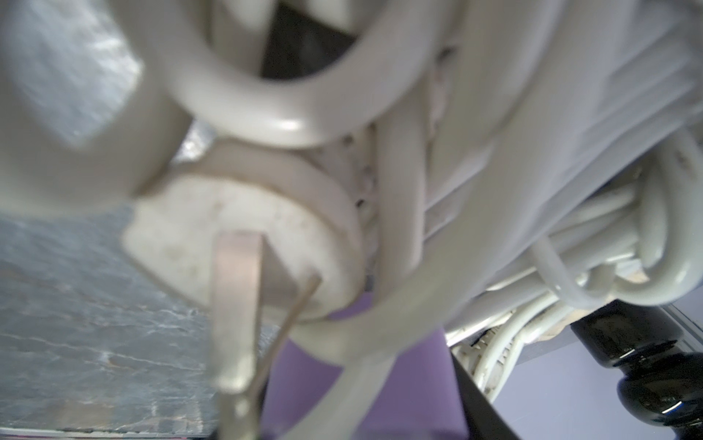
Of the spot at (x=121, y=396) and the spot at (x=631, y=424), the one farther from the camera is the spot at (x=631, y=424).
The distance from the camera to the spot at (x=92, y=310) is 9.2 cm.
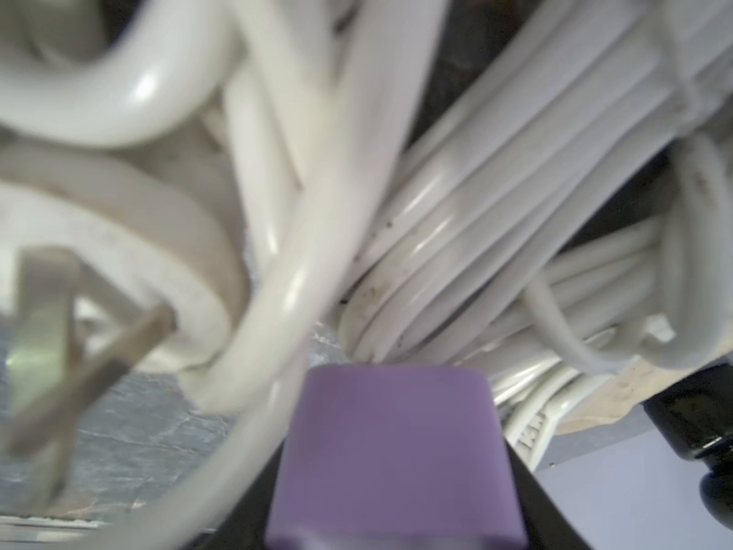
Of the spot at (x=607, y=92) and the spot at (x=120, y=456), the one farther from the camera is the spot at (x=120, y=456).
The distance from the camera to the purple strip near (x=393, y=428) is 6.5 cm.
